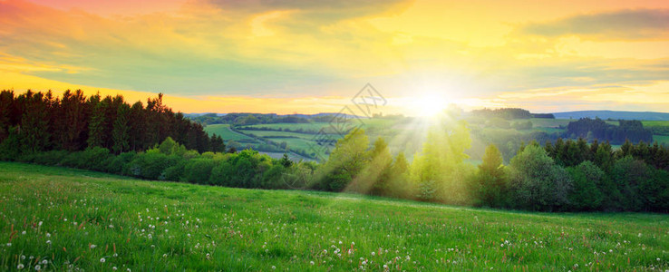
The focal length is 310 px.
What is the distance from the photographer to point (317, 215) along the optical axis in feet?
42.4

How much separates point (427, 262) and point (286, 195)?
19.3 meters

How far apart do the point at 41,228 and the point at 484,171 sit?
6419cm

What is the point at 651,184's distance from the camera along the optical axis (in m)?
69.4

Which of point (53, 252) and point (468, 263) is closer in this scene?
point (53, 252)

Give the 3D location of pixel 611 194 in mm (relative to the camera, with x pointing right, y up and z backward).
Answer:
(59139, -12486, -66125)

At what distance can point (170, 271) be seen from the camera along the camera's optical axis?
4.73 meters

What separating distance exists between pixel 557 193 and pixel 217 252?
6826 cm

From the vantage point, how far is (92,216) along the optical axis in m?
7.89

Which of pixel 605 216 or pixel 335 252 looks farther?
pixel 605 216

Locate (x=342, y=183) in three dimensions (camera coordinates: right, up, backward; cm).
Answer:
(167, -1034, -6725)

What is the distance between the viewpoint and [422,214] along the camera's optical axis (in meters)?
18.8

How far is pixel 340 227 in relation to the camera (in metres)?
10.6

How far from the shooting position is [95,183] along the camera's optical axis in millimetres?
22125

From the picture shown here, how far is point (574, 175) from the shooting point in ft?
207

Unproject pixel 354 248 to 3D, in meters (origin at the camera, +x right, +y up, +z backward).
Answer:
(0.46, -2.56, -7.02)

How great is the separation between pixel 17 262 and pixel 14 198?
27.6 feet

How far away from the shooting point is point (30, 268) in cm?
403

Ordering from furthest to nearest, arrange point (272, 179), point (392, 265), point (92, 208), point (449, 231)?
point (272, 179)
point (449, 231)
point (92, 208)
point (392, 265)

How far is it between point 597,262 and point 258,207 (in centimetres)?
1305

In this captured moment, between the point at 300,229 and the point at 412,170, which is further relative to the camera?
the point at 412,170

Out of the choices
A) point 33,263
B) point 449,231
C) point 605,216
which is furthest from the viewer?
point 605,216

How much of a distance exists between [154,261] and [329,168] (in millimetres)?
64539
